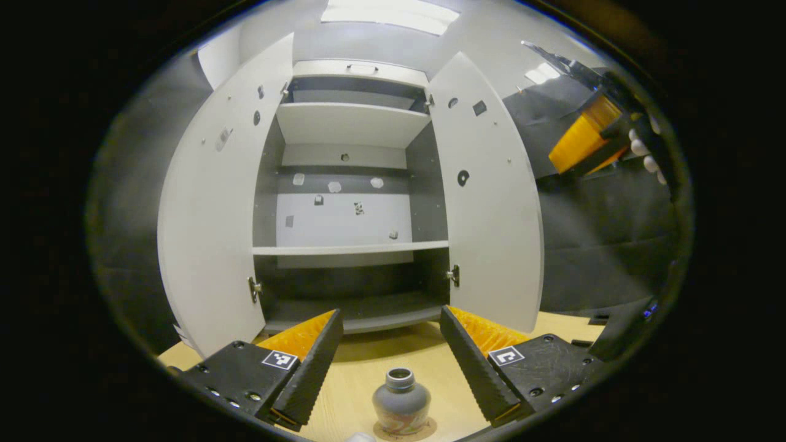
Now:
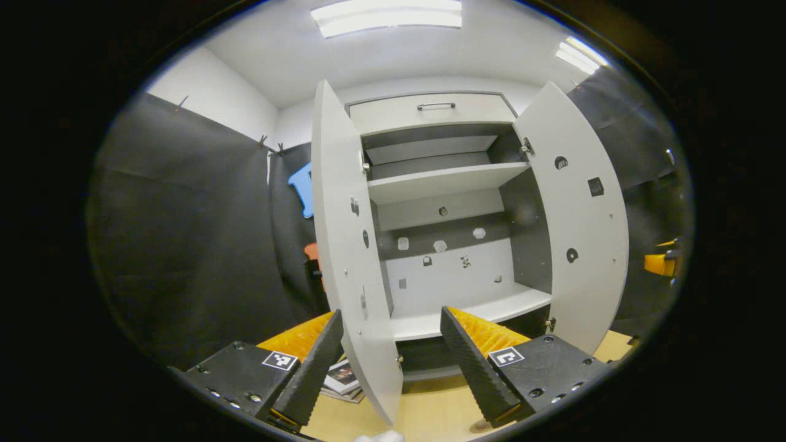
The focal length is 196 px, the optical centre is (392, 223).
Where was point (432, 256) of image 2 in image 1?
[325, 196]
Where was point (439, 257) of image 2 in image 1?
[332, 198]
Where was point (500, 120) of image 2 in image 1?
[414, 83]
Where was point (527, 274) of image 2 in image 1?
[423, 227]
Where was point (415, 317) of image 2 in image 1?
[292, 247]
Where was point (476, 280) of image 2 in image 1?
[368, 229]
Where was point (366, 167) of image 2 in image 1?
[285, 92]
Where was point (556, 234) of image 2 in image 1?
[448, 165]
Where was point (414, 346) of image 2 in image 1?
[295, 298]
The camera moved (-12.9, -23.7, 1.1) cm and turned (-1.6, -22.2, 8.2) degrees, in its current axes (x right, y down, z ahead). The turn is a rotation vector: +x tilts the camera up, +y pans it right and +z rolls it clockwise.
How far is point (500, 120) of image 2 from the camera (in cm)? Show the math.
Match in image 1: (414, 83)
Lens distortion: too large to triangulate
Depth: about 42.2 cm
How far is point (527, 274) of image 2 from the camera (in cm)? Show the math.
Match in image 1: (423, 227)
Lens distortion: too large to triangulate
Depth: about 53.6 cm
